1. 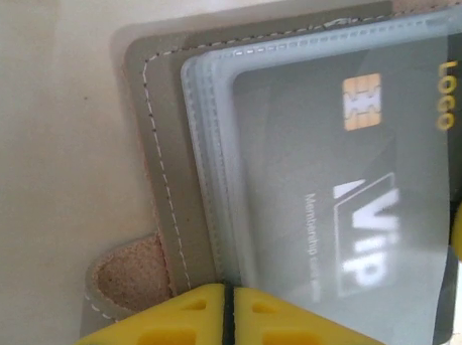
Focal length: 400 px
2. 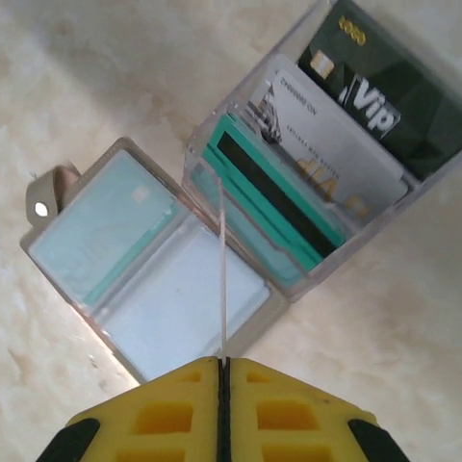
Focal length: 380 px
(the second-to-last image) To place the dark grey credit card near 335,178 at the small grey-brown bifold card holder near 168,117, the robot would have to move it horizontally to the left in the image.
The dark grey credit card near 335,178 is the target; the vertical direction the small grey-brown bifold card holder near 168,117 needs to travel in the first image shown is down.
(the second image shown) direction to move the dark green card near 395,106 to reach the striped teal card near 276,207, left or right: left
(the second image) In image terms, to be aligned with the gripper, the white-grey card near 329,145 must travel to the left.
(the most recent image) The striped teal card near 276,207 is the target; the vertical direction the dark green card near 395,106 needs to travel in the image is down.
